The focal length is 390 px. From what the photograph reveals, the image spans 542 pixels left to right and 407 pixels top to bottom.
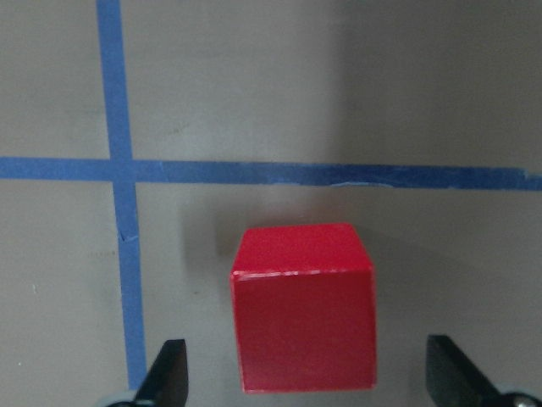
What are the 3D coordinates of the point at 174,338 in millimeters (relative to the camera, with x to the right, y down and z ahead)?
(-48, 66, 193)

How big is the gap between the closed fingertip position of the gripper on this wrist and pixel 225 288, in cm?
4.7

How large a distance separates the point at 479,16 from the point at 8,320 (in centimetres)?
25.3

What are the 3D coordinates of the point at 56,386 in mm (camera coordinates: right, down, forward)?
(-112, 93, 202)

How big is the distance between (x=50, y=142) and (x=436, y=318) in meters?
0.193

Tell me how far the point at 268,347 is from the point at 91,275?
0.326 ft

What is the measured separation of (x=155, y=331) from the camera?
0.192 metres

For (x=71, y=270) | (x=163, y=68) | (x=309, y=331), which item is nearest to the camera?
(x=309, y=331)

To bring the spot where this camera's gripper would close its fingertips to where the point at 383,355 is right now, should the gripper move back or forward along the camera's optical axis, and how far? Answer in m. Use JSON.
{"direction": "forward", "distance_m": 0.032}

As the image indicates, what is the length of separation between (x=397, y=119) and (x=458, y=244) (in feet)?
0.208

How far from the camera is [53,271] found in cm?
18.6

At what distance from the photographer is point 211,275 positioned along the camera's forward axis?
184 millimetres

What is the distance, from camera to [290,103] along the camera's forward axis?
16.4cm

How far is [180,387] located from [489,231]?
144mm

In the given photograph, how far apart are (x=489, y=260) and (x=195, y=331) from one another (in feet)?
0.466

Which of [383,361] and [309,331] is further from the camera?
[383,361]

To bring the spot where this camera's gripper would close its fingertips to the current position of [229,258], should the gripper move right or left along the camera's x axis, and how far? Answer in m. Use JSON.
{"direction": "left", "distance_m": 0.033}

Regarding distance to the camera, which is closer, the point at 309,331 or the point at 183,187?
the point at 309,331

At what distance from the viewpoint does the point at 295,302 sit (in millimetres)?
132

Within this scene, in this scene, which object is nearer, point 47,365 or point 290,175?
point 290,175

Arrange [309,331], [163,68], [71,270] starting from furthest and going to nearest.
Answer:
[71,270] > [163,68] > [309,331]

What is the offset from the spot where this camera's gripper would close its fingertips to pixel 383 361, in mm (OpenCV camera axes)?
(42, 19, 33)

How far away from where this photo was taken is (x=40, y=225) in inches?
7.11

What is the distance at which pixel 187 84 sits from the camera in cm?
16.4

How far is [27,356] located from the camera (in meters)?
0.198

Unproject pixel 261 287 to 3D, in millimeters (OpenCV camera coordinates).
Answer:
(-4, 27, 131)

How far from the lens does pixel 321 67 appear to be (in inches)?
6.32
